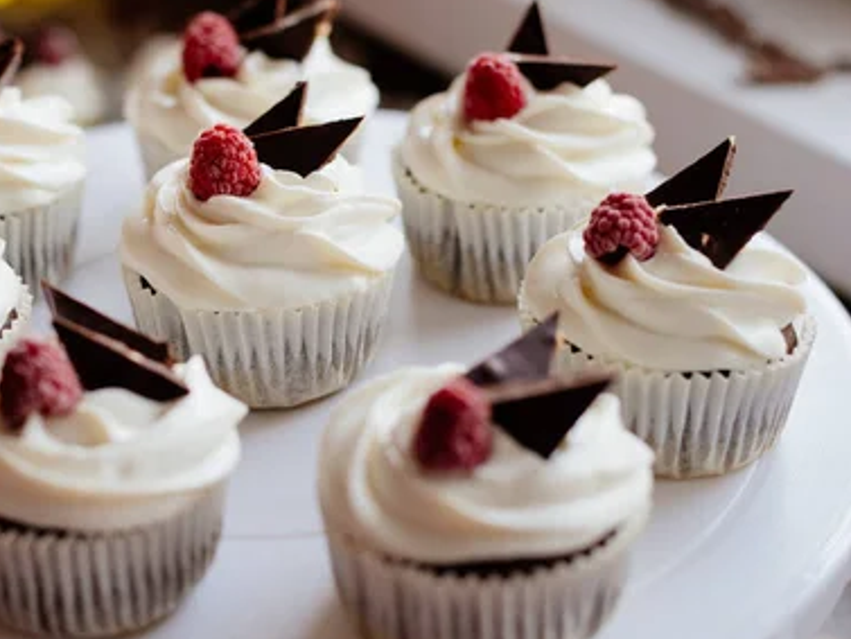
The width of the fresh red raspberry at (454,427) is 1.5 cm.
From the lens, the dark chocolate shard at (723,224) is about 60.5 cm away.
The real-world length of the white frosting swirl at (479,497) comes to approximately 6.9 cm.
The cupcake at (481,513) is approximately 7.1 cm in width.
